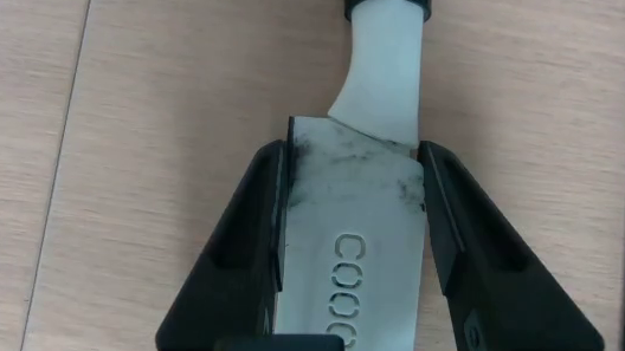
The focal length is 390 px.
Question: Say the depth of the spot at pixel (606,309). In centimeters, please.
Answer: 13.9

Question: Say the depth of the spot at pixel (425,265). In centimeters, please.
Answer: 14.0

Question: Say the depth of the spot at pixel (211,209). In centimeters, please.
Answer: 13.9

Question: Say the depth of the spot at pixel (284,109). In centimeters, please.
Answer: 14.2

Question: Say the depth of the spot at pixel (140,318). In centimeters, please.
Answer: 13.6

